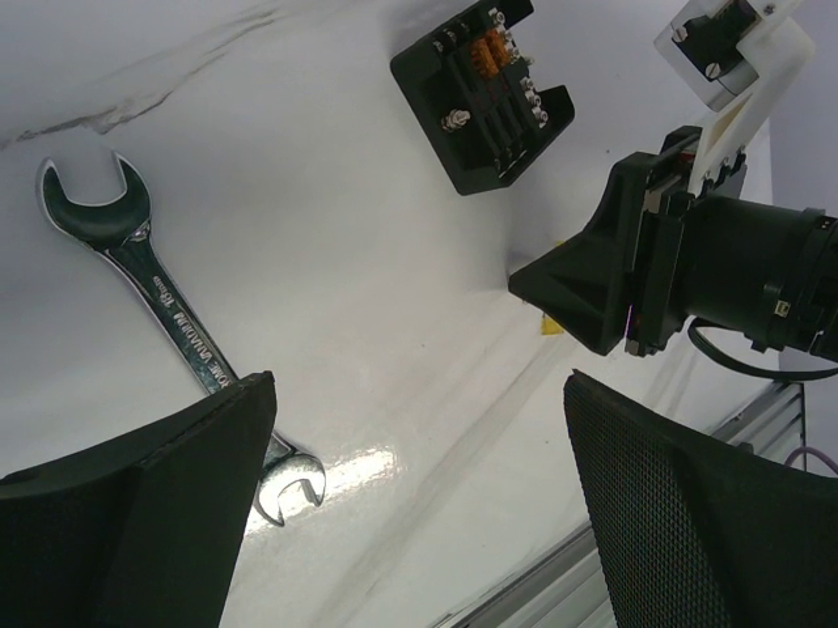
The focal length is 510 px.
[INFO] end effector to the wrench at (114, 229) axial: 60 millimetres
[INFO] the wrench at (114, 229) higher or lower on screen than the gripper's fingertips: higher
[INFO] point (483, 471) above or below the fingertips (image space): below
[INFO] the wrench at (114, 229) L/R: left
